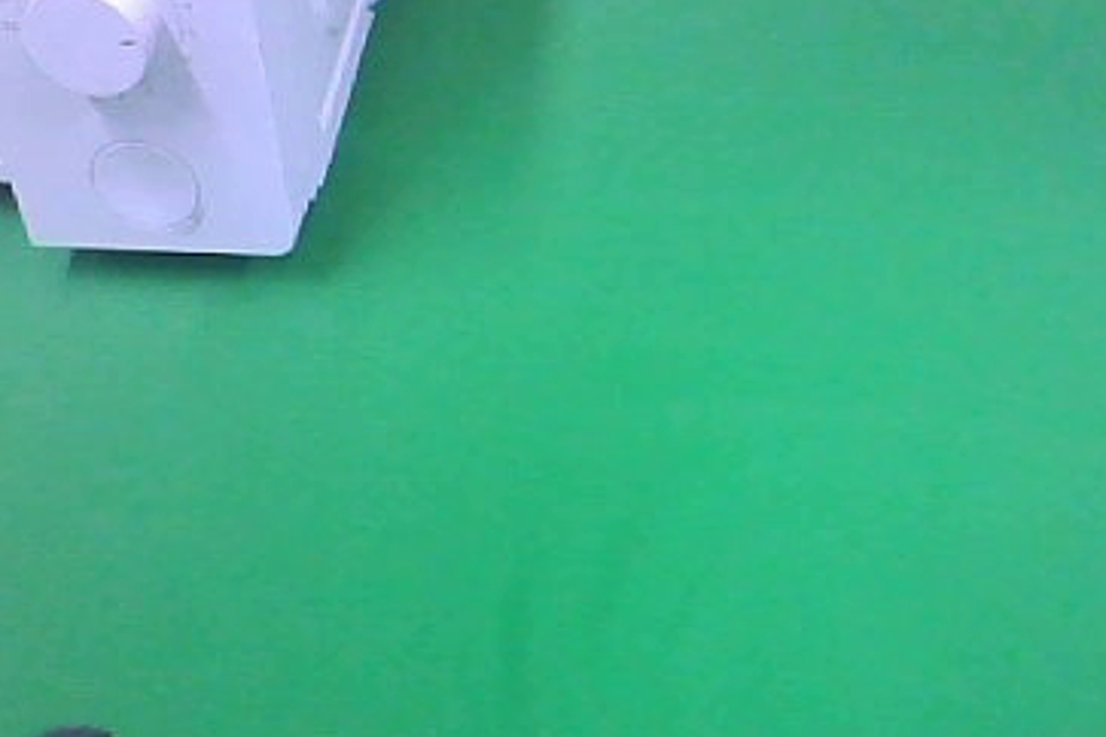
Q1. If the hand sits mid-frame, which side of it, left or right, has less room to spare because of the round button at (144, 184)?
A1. Left

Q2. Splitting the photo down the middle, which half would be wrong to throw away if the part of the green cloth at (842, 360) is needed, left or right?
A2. Right

